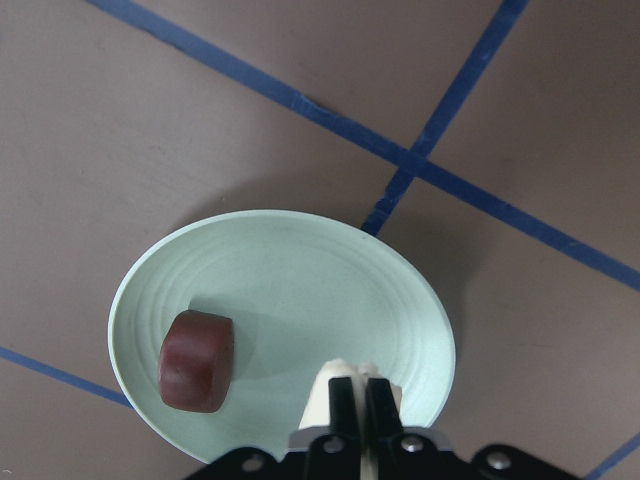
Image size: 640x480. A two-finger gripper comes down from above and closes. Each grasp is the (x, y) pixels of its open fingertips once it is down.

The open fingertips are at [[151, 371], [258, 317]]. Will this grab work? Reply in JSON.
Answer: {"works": true}

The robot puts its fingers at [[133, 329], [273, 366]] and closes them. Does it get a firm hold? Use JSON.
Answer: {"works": true}

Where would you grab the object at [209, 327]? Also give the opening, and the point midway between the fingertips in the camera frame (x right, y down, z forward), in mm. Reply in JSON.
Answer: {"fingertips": [[154, 339], [253, 359]], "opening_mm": 61, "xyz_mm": [-73, 67, 281]}

